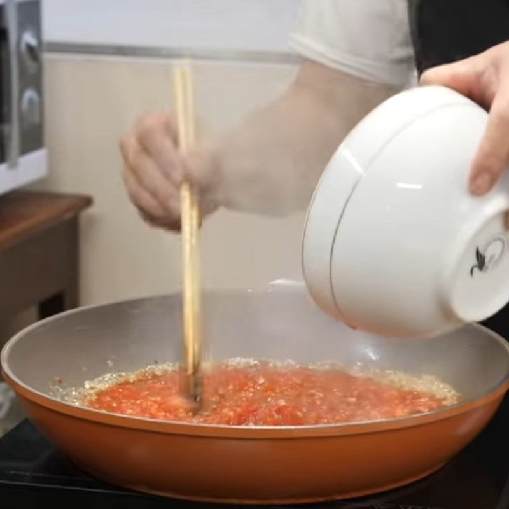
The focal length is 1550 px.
Of the spot at (340, 78) and the spot at (238, 364), is the latter farther from the camera? Return a boolean.
=> false
Tell me which of the spot at (267, 133) and the pair of chopsticks @ (188, 242) sits nearer to the lens.
=> pair of chopsticks @ (188, 242)
How far back from the lens is the spot at (438, 362) in centimeters? Digits only.
=> 108.1
From the spot at (438, 362), how far is the pair of chopsticks @ (188, 242) in centimeters? Digits only.
=> 21.8
